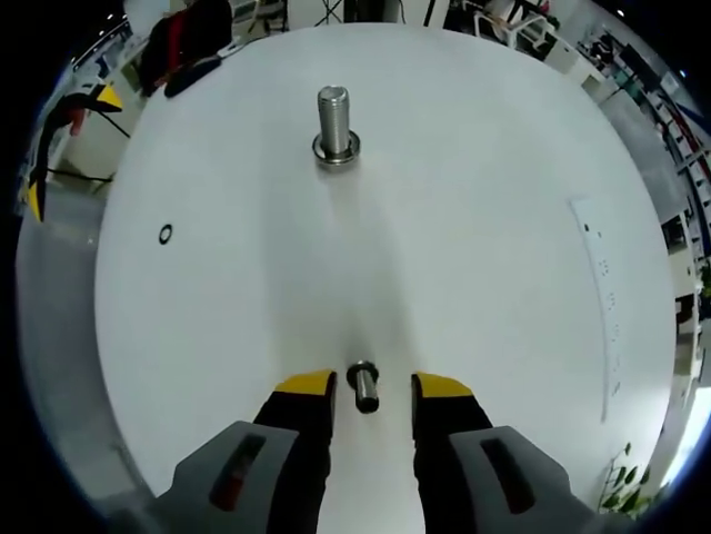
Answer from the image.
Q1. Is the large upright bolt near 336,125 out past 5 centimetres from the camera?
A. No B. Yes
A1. B

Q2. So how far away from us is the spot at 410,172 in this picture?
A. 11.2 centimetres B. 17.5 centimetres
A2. B

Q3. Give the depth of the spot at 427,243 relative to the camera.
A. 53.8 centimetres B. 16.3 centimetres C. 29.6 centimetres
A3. B

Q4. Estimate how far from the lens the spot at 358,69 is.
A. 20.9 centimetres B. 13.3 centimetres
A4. A

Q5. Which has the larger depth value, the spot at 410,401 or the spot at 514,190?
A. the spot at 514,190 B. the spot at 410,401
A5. A

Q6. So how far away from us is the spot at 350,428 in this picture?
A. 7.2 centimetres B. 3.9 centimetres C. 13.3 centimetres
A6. C

